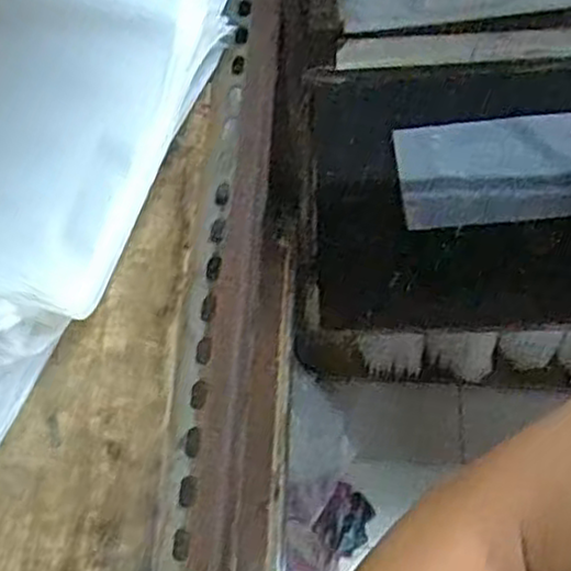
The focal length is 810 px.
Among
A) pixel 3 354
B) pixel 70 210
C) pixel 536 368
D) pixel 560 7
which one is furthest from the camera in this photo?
pixel 536 368

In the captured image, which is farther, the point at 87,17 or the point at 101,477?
the point at 87,17

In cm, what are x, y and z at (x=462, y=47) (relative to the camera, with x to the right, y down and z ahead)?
(15.8, -21.3, 75.3)

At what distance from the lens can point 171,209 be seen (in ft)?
1.498

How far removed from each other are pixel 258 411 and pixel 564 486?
434mm

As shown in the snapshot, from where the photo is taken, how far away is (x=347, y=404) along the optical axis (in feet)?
4.271

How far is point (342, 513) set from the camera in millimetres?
1340

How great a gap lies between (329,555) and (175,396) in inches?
38.68

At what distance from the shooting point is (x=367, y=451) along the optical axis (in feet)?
4.270

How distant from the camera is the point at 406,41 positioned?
74.9cm

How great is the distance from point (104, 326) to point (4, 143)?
122 millimetres

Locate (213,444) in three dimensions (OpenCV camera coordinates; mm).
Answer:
(-36, 79, 398)

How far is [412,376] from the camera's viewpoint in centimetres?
143.9

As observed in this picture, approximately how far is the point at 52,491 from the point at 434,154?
85.5cm

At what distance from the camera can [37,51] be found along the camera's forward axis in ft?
1.478

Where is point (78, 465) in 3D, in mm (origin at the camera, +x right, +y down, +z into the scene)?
(-101, 87, 383)

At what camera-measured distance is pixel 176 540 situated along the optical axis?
368mm

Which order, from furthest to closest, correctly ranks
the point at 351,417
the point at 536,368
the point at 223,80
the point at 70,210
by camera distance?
the point at 536,368, the point at 351,417, the point at 223,80, the point at 70,210

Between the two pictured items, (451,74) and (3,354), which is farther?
(451,74)

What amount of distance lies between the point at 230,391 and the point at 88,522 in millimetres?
95

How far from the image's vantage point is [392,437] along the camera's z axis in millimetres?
1315

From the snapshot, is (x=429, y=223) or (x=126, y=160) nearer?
(x=126, y=160)

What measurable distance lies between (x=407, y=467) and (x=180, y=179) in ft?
3.202
